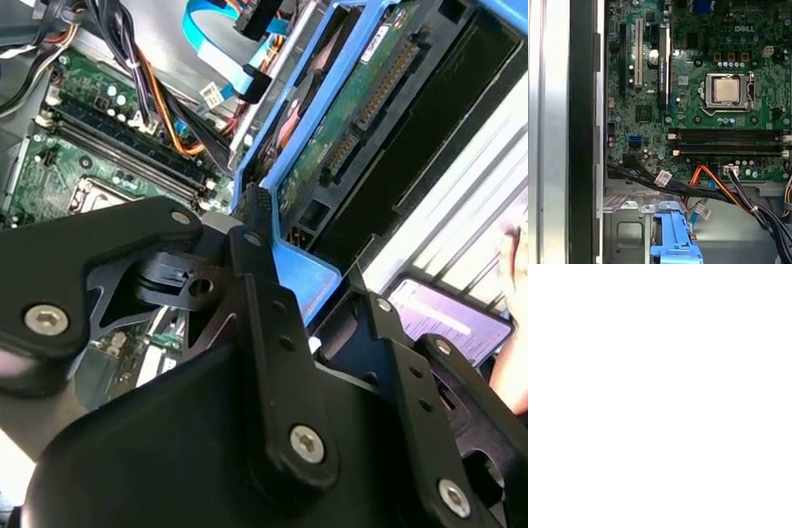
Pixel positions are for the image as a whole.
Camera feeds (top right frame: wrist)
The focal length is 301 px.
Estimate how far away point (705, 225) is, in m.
0.418
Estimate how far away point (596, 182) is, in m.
0.248
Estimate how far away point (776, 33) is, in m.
0.395
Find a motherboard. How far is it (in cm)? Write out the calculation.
Pixel: (710, 97)
Edge pixels: (608, 86), (790, 90)
Size in pixels = sqrt((790 - 608)**2 + (90 - 86)**2) = 182 px
Actual size ~ 24.2 cm
Depth = focal length * actual size / size in pixels = 301 * 24.2 / 182 = 40.0 cm
